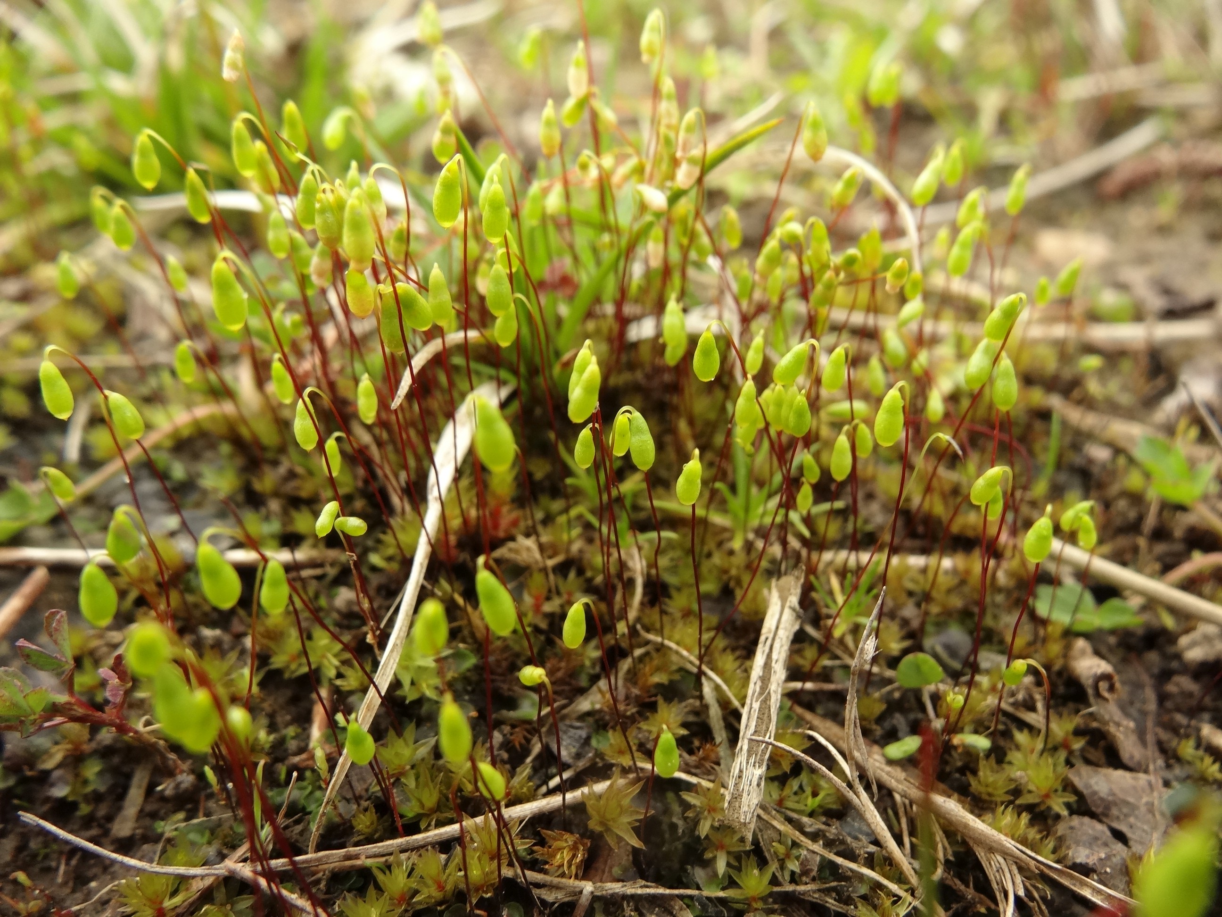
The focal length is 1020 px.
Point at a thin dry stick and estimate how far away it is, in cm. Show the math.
Location: (423, 550)
Opposite edges: (313, 851), (489, 382)
Size in pixels = sqrt((489 - 313)^2 + (851 - 382)^2) = 501 px
Real size ≈ 2.3 cm
Distance from the camera = focal length * real size / size in pixels = 1020 * 2.3 / 501 = 4.7 cm
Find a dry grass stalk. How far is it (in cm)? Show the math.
Location: (763, 703)
Opposite edges: (738, 828), (792, 573)
Size in pixels = sqrt((792 - 738)^2 + (828 - 573)^2) = 261 px
Real size ≈ 1.1 cm
Distance from the camera = focal length * real size / size in pixels = 1020 * 1.1 / 261 = 4.3 cm
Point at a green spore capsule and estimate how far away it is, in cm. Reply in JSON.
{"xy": [495, 602], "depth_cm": 3.4}
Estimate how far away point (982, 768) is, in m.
0.044
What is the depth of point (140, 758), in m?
0.045
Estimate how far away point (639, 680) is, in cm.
4.6
